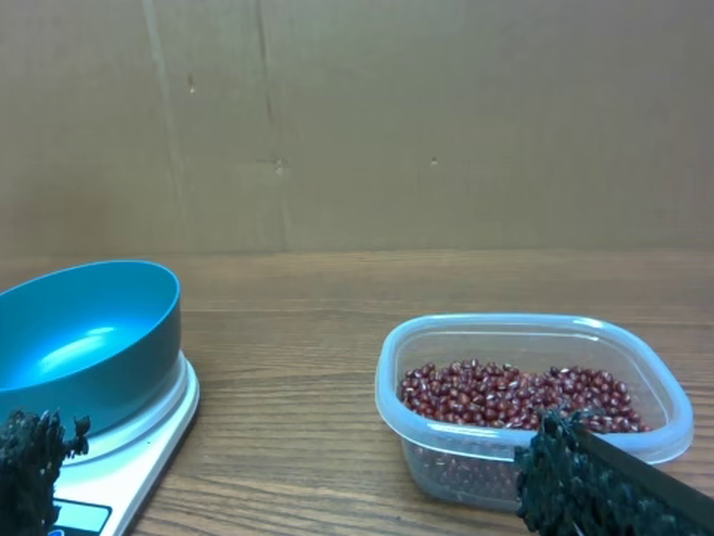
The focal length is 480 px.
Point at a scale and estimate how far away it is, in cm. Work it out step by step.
Pixel: (106, 483)
Edge pixels: (101, 434), (161, 473)
Apparent size = sqrt((161 - 101)^2 + (473 - 434)^2) = 72 px
Actual size ≈ 4.7 cm
Distance = focal length * actual size / apparent size = 480 * 4.7 / 72 = 31.3 cm
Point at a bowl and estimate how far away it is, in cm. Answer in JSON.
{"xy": [67, 344], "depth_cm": 41.0}
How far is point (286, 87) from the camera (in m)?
0.57
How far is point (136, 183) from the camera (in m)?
0.67
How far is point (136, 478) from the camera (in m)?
0.30
